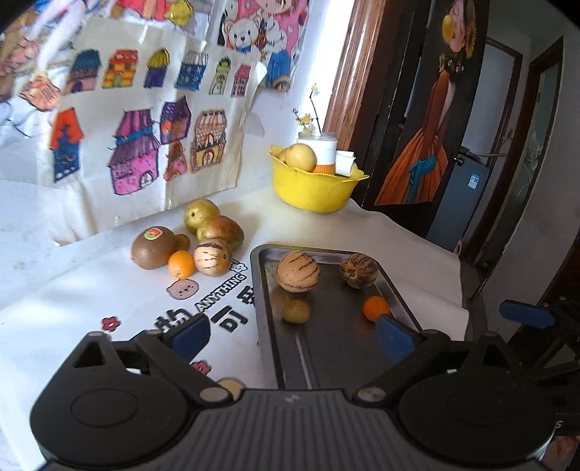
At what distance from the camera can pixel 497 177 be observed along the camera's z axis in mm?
1762

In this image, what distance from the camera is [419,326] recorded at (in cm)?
30.7

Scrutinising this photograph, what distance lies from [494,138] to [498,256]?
114.5 cm

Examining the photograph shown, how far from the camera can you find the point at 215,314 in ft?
0.913

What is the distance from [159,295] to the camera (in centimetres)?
27.8

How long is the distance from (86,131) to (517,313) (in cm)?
46.1

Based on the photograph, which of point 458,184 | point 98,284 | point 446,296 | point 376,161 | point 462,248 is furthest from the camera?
point 462,248

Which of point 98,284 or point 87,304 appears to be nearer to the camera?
point 87,304

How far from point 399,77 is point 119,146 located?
2.628 feet

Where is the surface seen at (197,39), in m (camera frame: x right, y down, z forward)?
(-0.130, -0.289, 0.264)

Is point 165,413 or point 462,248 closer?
point 165,413

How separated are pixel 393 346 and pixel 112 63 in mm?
356

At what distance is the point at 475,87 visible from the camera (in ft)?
3.275

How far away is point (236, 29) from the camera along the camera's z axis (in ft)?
1.032

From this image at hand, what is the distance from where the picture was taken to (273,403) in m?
0.054

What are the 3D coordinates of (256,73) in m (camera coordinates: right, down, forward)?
(-0.064, -0.318, 0.402)

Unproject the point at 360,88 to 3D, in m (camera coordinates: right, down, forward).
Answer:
(0.160, -0.380, 0.531)

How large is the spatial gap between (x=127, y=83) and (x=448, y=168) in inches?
58.79

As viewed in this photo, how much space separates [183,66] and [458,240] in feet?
6.818

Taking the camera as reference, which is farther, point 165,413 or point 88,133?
point 88,133

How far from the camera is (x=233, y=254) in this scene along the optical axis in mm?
382

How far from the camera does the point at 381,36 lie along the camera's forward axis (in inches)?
18.55

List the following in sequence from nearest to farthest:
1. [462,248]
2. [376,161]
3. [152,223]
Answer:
[152,223] → [376,161] → [462,248]
